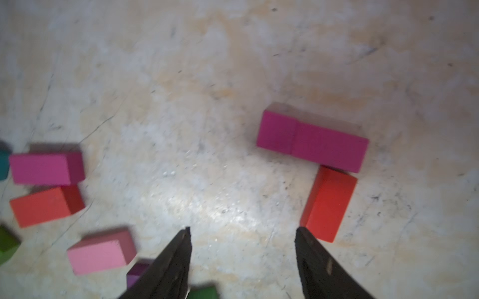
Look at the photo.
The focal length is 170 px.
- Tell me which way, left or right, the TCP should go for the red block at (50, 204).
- Left
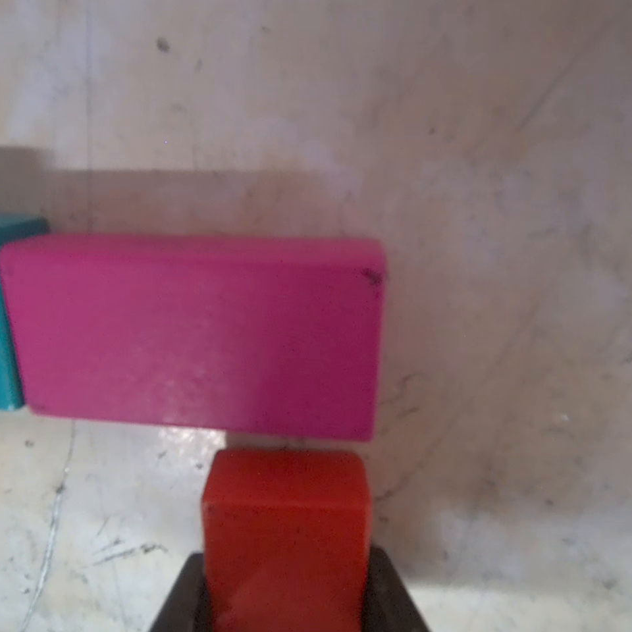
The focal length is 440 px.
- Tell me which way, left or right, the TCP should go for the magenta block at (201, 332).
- Left
